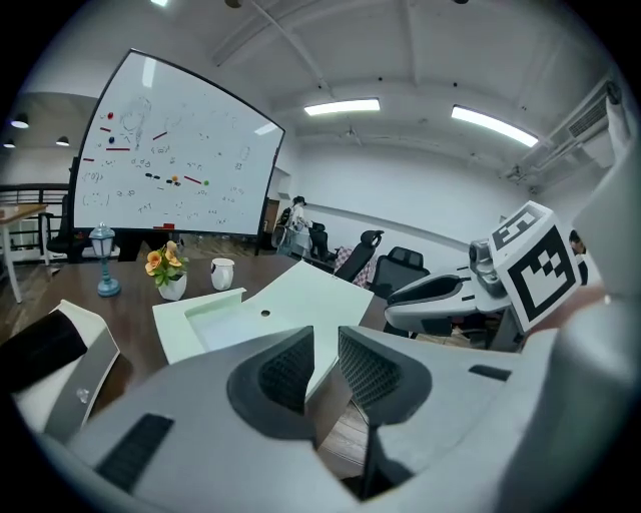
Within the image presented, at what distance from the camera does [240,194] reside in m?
0.923

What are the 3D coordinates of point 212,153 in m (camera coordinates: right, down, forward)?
(-0.644, -0.583, 0.670)

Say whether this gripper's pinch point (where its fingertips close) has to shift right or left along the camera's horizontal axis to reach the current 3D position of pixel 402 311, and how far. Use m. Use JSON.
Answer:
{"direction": "right", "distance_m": 0.076}

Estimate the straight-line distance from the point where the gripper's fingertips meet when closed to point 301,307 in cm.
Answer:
38.2

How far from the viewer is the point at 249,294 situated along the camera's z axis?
0.482 metres

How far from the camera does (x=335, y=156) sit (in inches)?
127.97

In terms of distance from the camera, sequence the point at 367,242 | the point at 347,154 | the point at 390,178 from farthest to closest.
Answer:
the point at 347,154, the point at 390,178, the point at 367,242

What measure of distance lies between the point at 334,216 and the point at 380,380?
356.5 centimetres

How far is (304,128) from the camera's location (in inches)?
122.95

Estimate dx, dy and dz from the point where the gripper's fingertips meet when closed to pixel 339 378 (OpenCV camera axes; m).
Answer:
(0.024, 0.200, 0.145)

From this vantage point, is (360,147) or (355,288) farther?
(360,147)

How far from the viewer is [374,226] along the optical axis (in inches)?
121.84

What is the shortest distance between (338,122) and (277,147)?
2668mm

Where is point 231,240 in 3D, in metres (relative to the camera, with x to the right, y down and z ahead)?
(-2.533, -0.348, 3.814)

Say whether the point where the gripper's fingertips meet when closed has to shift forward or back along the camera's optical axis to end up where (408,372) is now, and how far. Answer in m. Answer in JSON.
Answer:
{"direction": "back", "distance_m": 0.064}

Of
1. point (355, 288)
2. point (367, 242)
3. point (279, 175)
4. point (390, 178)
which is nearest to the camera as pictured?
point (355, 288)

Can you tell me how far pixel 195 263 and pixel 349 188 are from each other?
3.239 meters

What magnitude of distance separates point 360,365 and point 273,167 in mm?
1293

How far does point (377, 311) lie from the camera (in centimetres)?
59.2

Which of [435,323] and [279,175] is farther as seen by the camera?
[279,175]

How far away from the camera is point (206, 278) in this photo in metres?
0.481

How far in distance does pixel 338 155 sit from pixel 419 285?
3.858 metres

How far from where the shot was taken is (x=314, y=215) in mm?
3736

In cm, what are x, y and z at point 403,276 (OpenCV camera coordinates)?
(76.6, 21.7, 134.4)

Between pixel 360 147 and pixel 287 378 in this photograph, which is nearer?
pixel 287 378

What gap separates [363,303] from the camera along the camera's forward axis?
1.559ft

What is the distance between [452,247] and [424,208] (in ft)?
3.051
